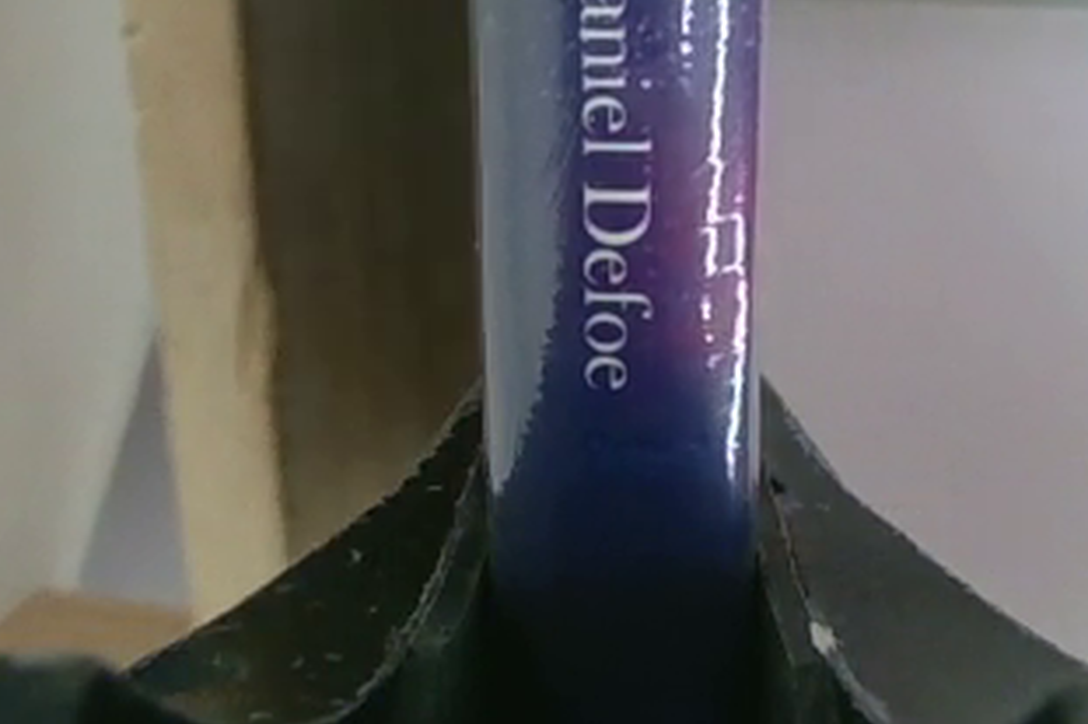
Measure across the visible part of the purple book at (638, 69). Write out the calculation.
Actual size: about 1.7 cm
Opposite edges: (477, 69), (757, 69)
Size in pixels = 757 - 477 = 280 px
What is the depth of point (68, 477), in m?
0.45
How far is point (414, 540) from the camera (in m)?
0.10
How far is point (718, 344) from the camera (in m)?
0.09
